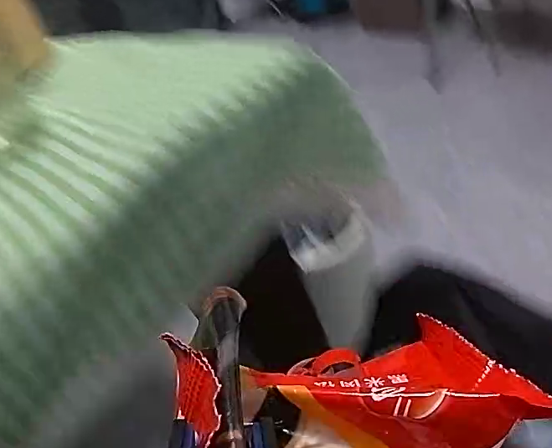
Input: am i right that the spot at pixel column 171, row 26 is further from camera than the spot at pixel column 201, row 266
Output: Yes
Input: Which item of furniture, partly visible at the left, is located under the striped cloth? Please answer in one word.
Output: Table
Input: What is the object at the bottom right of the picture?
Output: It is a snack wrapper.
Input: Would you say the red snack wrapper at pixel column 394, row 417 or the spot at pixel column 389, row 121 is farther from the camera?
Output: The spot at pixel column 389, row 121
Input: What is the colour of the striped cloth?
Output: The striped cloth is green.
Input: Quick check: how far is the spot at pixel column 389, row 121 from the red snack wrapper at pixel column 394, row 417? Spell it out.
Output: One hundred fifty-nine centimetres
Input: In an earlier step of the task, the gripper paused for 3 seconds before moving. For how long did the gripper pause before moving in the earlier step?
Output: The gripper paused for 3 seconds.
